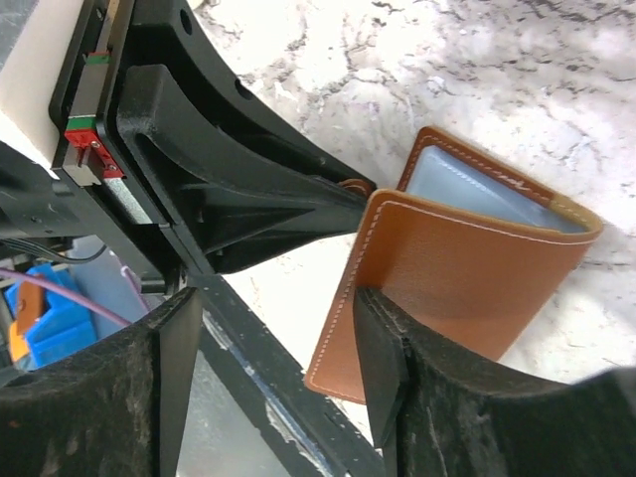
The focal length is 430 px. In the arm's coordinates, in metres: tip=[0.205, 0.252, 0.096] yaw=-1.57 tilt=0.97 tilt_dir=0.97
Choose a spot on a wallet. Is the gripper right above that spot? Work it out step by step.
Wallet: at (475, 238)
Going straight down, the gripper lands at: (422, 236)
Offset right in the image ≈ 0.049 m
Offset up in the image ≈ 0.026 m
Image right, in the arm's axes = (cos(yaw), sin(yaw)) = (cos(-1.57), sin(-1.57)) = (0.001, -1.000)
Image up, in the arm's axes = (-sin(yaw), cos(yaw)) = (1.000, 0.001)
Move = offset right × image right + offset up × image up = 0.049 × (0.001, -1.000) + 0.026 × (1.000, 0.001) = (0.026, -0.049) m
Goal = tip + move = (0.205, 0.252) + (0.026, -0.049) = (0.231, 0.203) m
Distance to move = √(0.026² + (-0.049)²) = 0.055 m
Lined up (within 0.02 m)? 0.055 ≥ 0.02, so no
